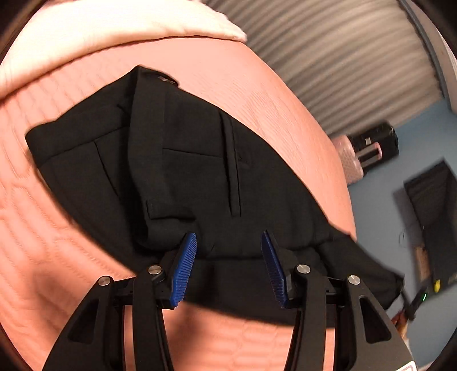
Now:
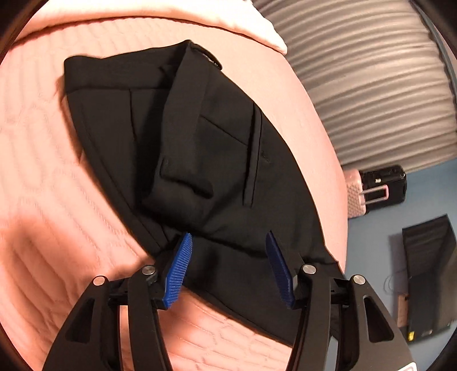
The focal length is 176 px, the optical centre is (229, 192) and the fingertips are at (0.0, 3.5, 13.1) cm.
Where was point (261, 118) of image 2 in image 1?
[230, 123]
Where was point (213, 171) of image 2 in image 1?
[195, 194]
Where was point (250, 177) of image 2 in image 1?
[233, 187]
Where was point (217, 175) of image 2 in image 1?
[198, 197]
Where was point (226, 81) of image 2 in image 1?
[185, 97]
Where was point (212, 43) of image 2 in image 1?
[166, 57]
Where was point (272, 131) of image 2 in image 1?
[246, 132]
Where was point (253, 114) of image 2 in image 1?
[221, 121]
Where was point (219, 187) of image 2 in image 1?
[203, 208]
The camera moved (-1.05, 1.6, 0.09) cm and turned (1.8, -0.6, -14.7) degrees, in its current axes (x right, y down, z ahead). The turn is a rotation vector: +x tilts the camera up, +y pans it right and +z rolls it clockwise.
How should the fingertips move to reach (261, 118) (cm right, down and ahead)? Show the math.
In image 1: (230, 123)
Lens distortion: too large to triangulate
Depth by eye ≈ 19.7 cm
Right of the camera ≈ 3.8 cm
Down from the camera ≈ -9.0 cm
Offset = (right, down, depth) − fingertips = (3.8, -9.0, 19.7) − (0.0, 3.5, 13.1) = (3.8, -12.5, 6.6) cm
Would closing now pinch that exact spot? no
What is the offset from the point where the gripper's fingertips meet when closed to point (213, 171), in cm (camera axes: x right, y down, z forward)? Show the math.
In image 1: (195, 194)
Lens distortion: small
Without the rotation = (195, 194) rotated by (-1.8, 0.6, 14.7) degrees = (197, 191)
Parallax in y = 191 − 171 = 20 px
Pixels from centre = 191 − 192 = -1 px
Depth = (focal length × move down − pixels from centre × move ahead) ÷ parallax = (176 × 1.6 − (-1) × 0.09) ÷ 20 = (281.6 − (-0.09)) ÷ 20 = 281.69 ÷ 20 = 14.1 cm
Right of the camera = (x − centre x) × depth ÷ focal length = (213 − 229) × 14.1 ÷ 176 = -1.3 cm
Down from the camera = (y − centre y) × depth ÷ focal length = (171 − 192) × 14.1 ÷ 176 = -1.7 cm
Offset = (right, down, depth) − fingertips = (-1.3, -1.7, 14.1) − (0.0, 3.5, 13.1) = (-1.3, -5.2, 1.0) cm
Would closing now pinch that exact spot? no
